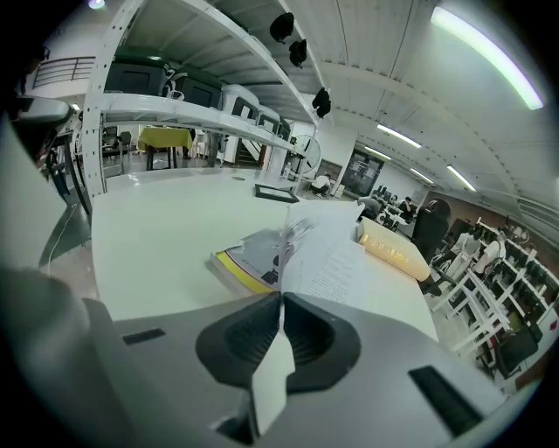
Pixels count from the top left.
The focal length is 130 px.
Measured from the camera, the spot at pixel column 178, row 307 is 95 millimeters away.
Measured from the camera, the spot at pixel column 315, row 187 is 3983 millimeters away.
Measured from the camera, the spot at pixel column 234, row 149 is 3171 millimeters away.
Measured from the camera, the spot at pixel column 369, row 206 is 2697 millimeters away.
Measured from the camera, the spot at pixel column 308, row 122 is 1323 millimeters away.
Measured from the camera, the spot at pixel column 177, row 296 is 104 millimeters away.
